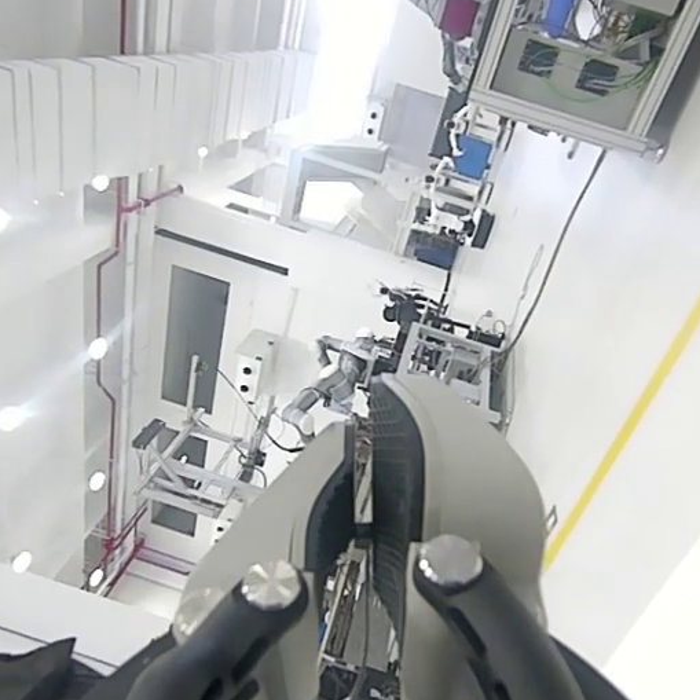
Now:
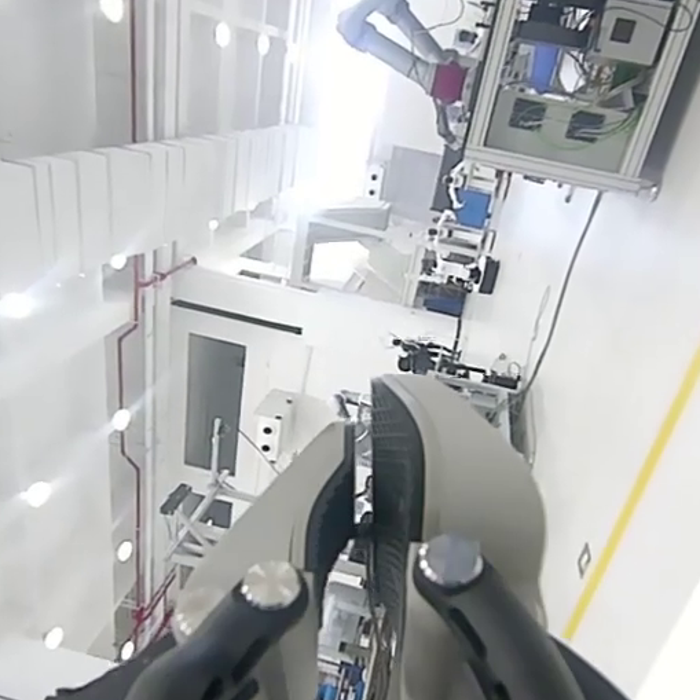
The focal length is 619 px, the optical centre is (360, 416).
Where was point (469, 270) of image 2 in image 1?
[463, 222]
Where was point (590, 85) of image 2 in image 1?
[606, 33]
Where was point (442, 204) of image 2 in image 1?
[441, 150]
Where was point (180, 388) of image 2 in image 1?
[160, 321]
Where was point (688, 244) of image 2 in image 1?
[688, 211]
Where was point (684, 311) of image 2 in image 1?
[676, 281]
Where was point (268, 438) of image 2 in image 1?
[247, 378]
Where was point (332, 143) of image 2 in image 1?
[332, 75]
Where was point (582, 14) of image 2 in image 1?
out of view
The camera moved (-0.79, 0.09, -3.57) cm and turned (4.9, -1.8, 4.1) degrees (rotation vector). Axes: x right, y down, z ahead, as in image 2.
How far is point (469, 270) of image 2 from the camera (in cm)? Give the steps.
In image 1: (463, 222)
Lens distortion: small
Without the rotation = (463, 222) rotated by (-4.9, 1.8, -4.1) degrees = (468, 270)
Disparity in x = 468 - 469 = -1 px, too small to triangulate
Depth: about 871.6 cm
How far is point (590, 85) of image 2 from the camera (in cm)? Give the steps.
In image 1: (606, 33)
Lens distortion: small
Without the rotation = (606, 33) rotated by (-4.9, 1.8, -4.1) degrees = (591, 82)
Disparity in y = 82 - 85 = -3 px, too small to triangulate
Depth: about 290.6 cm
